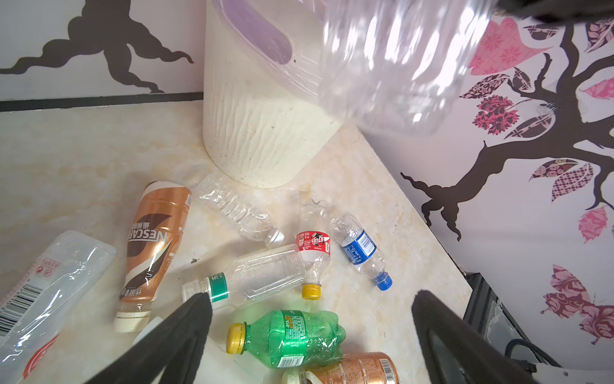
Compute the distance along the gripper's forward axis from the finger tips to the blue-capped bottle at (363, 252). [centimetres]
Roughly 24.8cm
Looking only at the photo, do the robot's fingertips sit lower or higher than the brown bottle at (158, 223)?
Lower
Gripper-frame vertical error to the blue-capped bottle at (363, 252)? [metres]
0.208m down
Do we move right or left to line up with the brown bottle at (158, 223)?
Left
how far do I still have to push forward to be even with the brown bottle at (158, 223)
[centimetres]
Roughly 15.9cm
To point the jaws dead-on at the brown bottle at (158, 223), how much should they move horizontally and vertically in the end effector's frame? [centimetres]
18.7cm left, then 7.4cm down
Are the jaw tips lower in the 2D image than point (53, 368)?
No
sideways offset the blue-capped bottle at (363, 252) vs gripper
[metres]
0.105m right
